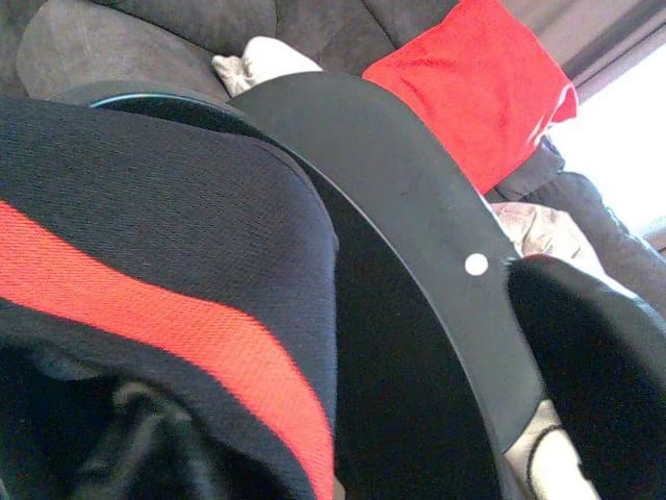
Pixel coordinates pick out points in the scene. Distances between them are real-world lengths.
Operator: Compute the norm of the vector from the point at column 193, row 307 to the point at column 498, row 109.
Robot: ~972 mm
Operator: The point at column 381, row 164 is how far from the camera?
Robot: ~417 mm
Operator: Is the point at column 522, row 215 in front of the point at column 195, row 255, as seen from the camera? Reply YES or NO.
Robot: NO
Operator: From where this photo was taken, how far away is the point at column 452, row 58?
Robot: ~900 mm
Operator: Do you think the point at column 193, row 307 or the point at column 495, row 52 is closer to the camera?
Robot: The point at column 193, row 307
